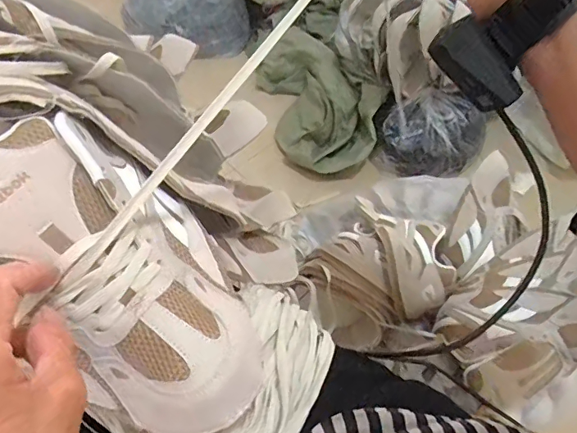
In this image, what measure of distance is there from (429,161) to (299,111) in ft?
1.102

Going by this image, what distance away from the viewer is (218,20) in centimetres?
125.2

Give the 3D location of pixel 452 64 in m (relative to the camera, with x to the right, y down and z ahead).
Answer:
(0.118, -0.109, 0.334)

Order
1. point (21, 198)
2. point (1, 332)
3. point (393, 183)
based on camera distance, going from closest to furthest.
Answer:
point (1, 332) < point (21, 198) < point (393, 183)

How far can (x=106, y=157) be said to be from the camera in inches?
12.14

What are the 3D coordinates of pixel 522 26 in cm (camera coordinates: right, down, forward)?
(16.2, -13.1, 32.1)

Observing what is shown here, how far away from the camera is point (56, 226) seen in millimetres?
275

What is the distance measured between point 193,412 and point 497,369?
407 millimetres

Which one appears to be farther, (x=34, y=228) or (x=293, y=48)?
(x=293, y=48)

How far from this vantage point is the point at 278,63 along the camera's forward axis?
1.168 m

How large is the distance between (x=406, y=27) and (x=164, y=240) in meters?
0.765

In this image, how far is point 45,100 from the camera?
29.1 cm

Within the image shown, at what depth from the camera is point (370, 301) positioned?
2.193 ft

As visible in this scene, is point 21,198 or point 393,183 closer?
point 21,198

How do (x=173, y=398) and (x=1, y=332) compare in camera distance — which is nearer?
(x=1, y=332)

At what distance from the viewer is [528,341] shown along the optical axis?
1.867 ft

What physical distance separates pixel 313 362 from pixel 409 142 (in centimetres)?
72.8

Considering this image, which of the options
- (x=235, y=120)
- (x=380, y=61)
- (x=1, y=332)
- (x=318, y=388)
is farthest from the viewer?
(x=380, y=61)

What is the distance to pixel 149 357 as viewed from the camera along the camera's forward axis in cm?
28.3

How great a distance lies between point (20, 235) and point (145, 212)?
3.02 inches

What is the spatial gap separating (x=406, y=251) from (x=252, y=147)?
0.606 m

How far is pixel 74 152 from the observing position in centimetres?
28.9

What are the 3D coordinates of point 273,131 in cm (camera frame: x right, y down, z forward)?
(-3.7, -20.7, 113.3)
